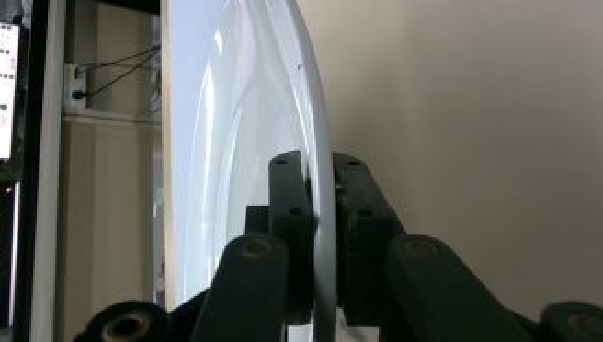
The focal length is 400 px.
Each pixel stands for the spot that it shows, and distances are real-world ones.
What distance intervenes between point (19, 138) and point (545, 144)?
201.6 centimetres

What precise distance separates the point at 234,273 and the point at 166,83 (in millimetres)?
518

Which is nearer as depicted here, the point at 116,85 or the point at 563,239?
the point at 563,239

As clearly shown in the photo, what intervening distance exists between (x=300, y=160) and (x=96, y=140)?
164.0 centimetres

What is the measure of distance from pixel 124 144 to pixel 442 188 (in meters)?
1.629

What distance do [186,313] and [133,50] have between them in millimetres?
1823

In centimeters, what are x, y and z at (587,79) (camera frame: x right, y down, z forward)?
(9.5, -3.0, 13.6)

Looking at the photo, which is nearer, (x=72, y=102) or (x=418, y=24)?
(x=418, y=24)

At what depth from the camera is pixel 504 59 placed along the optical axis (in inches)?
6.23

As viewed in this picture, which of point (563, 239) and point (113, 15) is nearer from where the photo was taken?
point (563, 239)

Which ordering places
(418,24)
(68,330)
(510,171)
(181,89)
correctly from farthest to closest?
(68,330)
(181,89)
(418,24)
(510,171)

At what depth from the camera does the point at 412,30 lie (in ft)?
0.635

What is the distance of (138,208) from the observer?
5.255 feet

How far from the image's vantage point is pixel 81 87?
4.966ft

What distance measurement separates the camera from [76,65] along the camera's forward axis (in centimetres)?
150.9

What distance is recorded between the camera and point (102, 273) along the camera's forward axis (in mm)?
1480

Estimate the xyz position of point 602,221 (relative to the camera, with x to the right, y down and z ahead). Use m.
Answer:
(0.095, 0.016, 0.131)

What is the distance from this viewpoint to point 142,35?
169.1 centimetres

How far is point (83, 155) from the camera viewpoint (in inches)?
58.67

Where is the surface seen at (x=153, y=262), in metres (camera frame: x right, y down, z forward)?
(-0.609, 0.372, 1.615)

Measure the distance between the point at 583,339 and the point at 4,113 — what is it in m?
2.073

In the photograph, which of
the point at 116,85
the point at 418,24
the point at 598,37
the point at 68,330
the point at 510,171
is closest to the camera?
the point at 598,37

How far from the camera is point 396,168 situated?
7.84 inches
